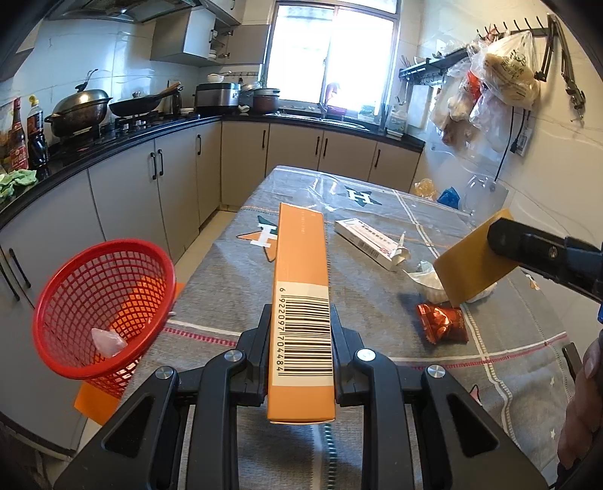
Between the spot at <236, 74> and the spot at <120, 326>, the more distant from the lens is the spot at <236, 74>.
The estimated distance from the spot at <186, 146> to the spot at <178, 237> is 53 cm.
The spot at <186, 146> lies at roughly 107 cm from the camera.
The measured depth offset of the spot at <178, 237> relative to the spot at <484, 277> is 113 cm.
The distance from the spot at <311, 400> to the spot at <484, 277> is 11 cm.
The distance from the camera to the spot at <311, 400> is 7 cm.
